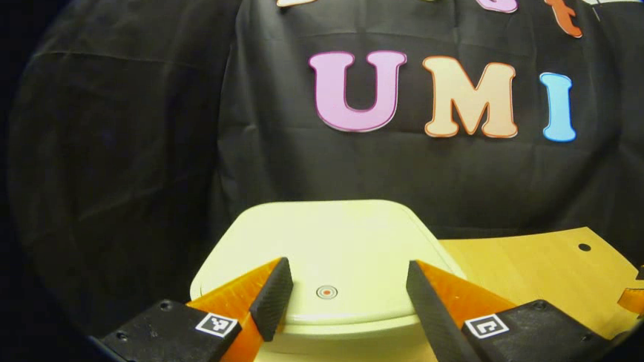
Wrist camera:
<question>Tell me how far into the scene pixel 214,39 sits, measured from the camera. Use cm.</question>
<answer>60.7 centimetres</answer>
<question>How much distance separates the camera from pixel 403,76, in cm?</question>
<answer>61.8 centimetres</answer>
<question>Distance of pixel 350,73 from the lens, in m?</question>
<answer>0.661 metres</answer>
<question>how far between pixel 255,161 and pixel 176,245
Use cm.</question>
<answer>45.4 centimetres</answer>
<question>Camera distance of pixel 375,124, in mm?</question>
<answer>688 millimetres</answer>
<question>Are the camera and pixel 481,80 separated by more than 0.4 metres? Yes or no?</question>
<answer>Yes</answer>
